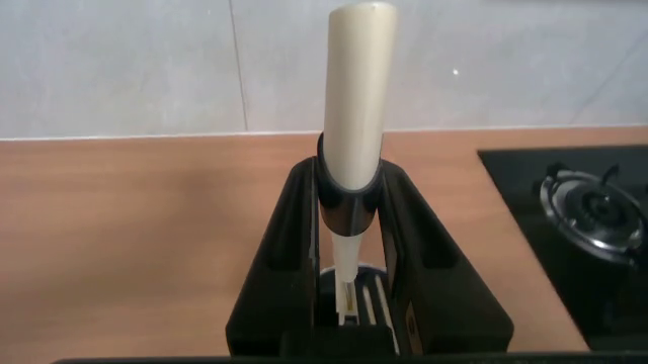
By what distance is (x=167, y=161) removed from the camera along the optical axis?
25.18 inches

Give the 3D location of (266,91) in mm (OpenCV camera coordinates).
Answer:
(-115, -180, 642)

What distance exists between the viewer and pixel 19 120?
0.612m

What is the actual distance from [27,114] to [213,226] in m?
0.419

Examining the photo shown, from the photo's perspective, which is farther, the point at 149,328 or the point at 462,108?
the point at 462,108

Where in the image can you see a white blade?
[356,91]

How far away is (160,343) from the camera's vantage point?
0.445 metres

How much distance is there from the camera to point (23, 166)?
0.586 m

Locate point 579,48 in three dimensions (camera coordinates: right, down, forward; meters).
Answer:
(0.476, -0.255, 0.615)

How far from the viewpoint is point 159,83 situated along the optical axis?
60.1 centimetres

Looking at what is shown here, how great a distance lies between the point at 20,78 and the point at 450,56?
772mm

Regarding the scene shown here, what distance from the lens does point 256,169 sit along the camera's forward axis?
0.654m

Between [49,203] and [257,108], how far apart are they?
0.399 m

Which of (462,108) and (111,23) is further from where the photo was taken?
(462,108)

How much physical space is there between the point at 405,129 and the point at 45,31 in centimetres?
68.0

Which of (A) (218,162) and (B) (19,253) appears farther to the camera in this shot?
(A) (218,162)

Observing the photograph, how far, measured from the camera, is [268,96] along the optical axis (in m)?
0.651

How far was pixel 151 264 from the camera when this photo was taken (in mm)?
511
